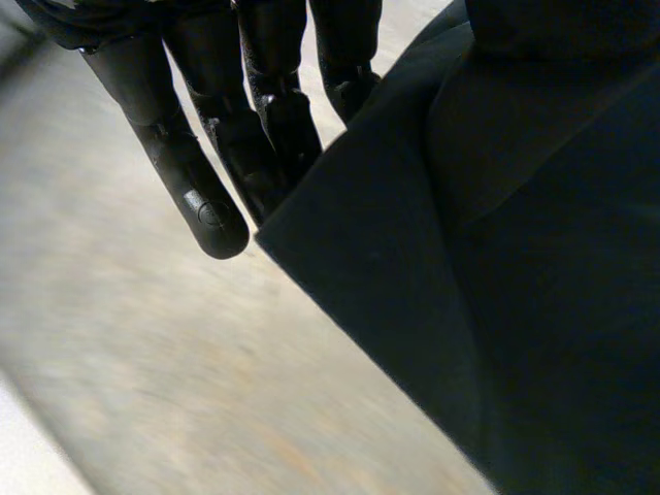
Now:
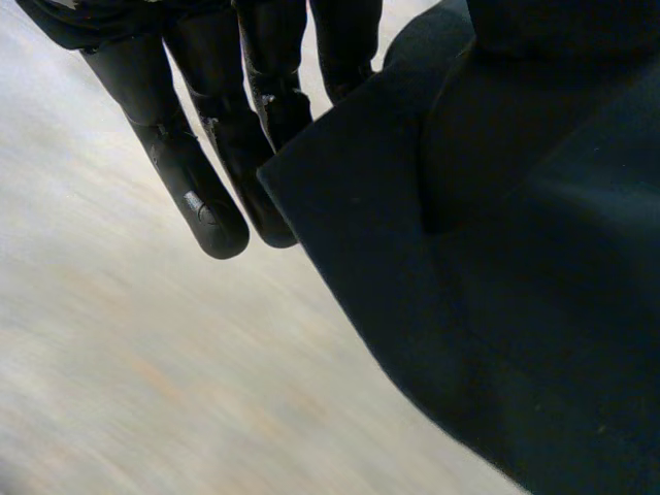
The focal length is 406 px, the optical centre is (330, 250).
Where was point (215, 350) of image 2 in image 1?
[326, 409]
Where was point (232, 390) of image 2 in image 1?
[347, 452]
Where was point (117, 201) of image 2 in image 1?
[223, 265]
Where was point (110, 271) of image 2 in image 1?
[221, 333]
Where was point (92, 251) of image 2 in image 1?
[204, 314]
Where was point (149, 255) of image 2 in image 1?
[255, 315]
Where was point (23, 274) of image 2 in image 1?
[146, 340]
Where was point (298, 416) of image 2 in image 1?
[420, 480]
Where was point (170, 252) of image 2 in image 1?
[275, 311]
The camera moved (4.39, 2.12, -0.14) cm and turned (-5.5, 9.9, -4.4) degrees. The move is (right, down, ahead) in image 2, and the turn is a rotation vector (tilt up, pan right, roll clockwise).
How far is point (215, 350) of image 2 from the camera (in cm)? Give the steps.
Match in image 1: (326, 409)
Lens distortion: small
Without the rotation = (326, 409) rotated by (5.5, -9.9, 4.4) degrees = (246, 365)
Shift in x = 246 - 215 = 31 px
Pixels from centre = 246 - 330 = -84 px
Depth = (focal length × move right - pixels from centre × move ahead) / shift = (406 × 4.39 - (-84) × (-0.14)) / 31 = (1782.34 - 11.76) / 31 = 1770.58 / 31 = 57.1 cm
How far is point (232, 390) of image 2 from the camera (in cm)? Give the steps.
Match in image 1: (347, 452)
Lens distortion: small
Without the rotation = (347, 452) rotated by (5.5, -9.9, 4.4) degrees = (264, 405)
Shift in x = 264 - 232 = 32 px
Pixels from centre = 264 - 330 = -66 px
Depth = (focal length × move right - pixels from centre × move ahead) / shift = (406 × 4.39 - (-66) × (-0.14)) / 32 = (1782.34 - 9.24) / 32 = 1773.1 / 32 = 55.4 cm
